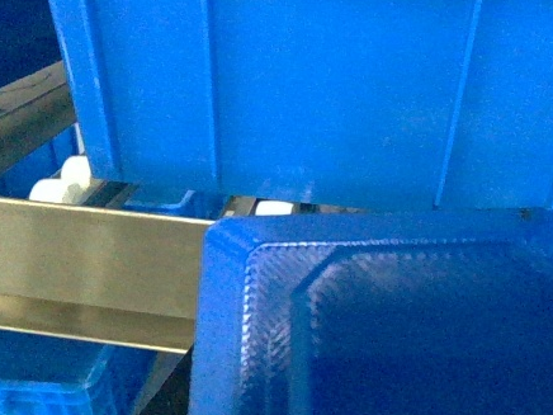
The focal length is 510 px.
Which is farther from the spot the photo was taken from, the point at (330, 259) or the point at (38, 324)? point at (38, 324)
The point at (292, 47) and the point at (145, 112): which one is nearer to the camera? point at (292, 47)
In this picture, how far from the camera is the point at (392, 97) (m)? 0.261
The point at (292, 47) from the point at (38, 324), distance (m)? 0.214
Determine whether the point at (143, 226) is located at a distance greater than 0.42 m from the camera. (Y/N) N
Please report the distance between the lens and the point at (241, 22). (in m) 0.257
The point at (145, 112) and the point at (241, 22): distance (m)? 0.080
